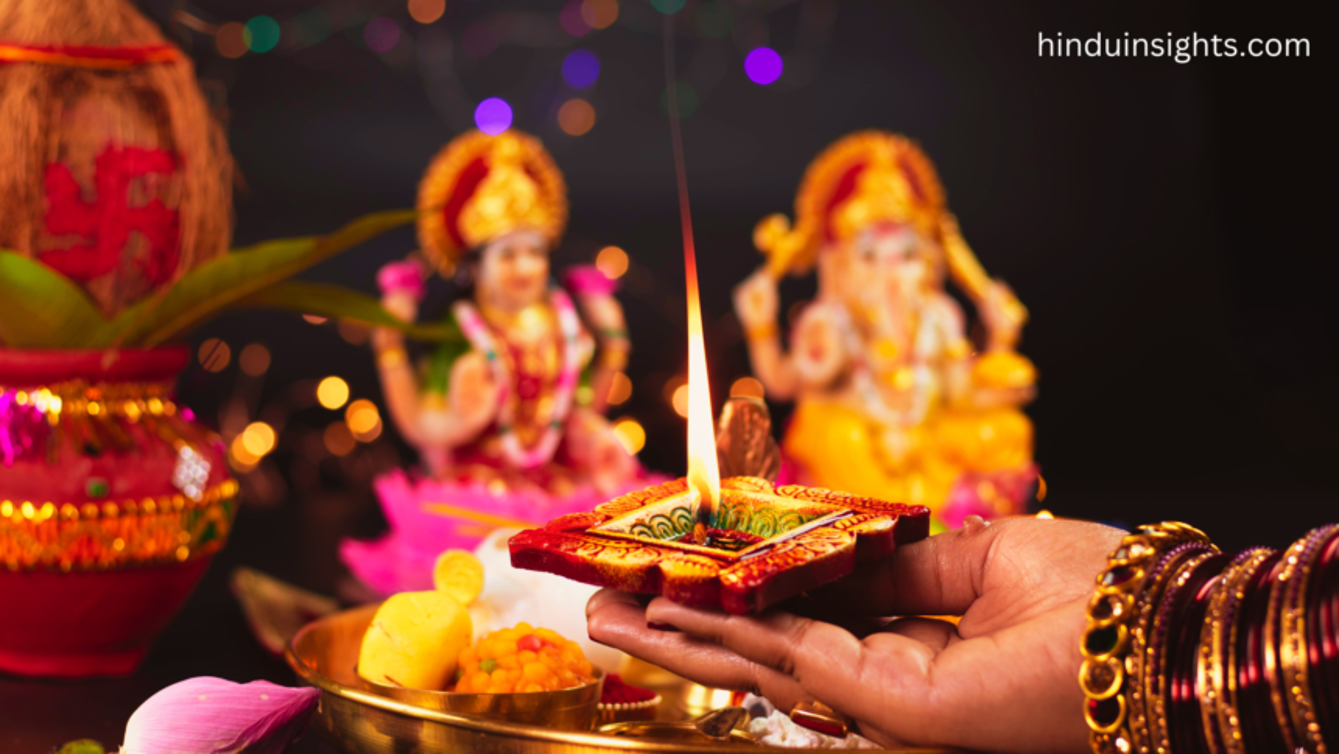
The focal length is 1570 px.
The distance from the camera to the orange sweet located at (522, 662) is 19 inches.
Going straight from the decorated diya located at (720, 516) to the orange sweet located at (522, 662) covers 3 inches.
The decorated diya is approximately 5 inches in width.
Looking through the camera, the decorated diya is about 19 inches away.
